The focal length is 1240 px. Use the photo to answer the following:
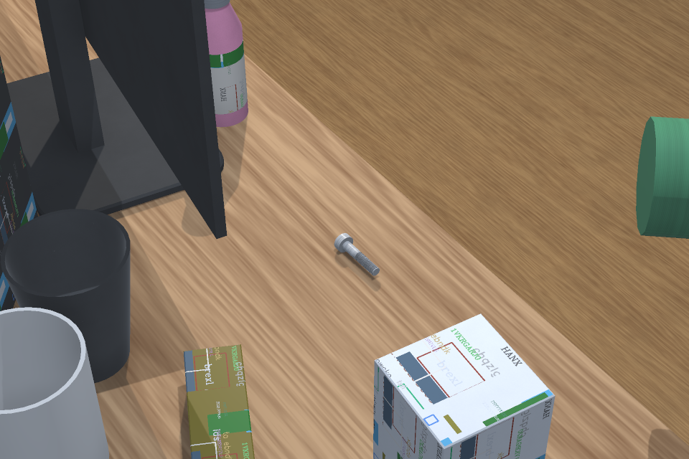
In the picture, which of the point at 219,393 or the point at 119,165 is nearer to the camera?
the point at 219,393

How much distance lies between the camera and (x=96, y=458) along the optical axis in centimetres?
84.2

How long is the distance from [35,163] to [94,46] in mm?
136

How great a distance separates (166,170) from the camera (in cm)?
109.3

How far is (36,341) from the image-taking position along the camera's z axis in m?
0.848

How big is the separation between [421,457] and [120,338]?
1.048 feet

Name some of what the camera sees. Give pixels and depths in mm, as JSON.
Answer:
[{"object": "cup", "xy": [73, 266], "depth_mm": 934}]

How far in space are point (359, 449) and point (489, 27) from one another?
2045 millimetres

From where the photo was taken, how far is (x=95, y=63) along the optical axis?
1.216m

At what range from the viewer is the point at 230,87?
112.8cm

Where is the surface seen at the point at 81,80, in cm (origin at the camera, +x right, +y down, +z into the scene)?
(-22.7, -12.9, 106.7)

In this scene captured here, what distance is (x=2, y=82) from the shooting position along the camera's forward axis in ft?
3.085

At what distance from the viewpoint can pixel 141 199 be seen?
3.512 feet

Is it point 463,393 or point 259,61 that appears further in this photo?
point 259,61

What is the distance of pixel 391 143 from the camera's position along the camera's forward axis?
98.13 inches

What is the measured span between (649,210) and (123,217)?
51.2 centimetres

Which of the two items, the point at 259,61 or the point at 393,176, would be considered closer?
the point at 393,176

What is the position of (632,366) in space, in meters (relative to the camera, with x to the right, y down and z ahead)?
(0.478, 0.228, 2.049)
